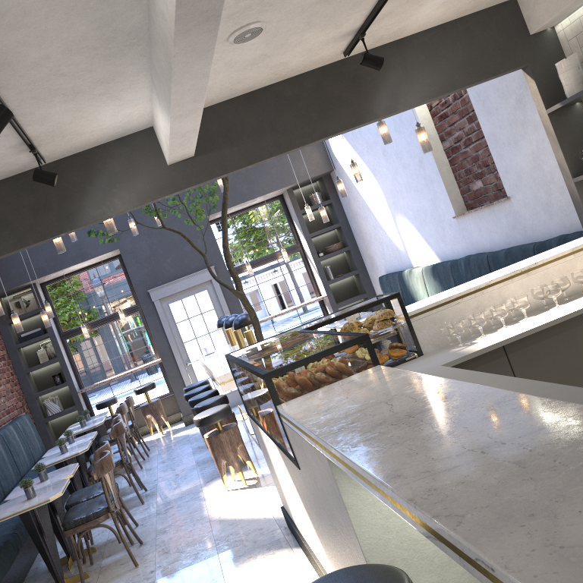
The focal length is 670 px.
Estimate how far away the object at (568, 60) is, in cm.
481.7
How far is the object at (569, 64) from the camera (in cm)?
481.9
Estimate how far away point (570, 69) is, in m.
4.78
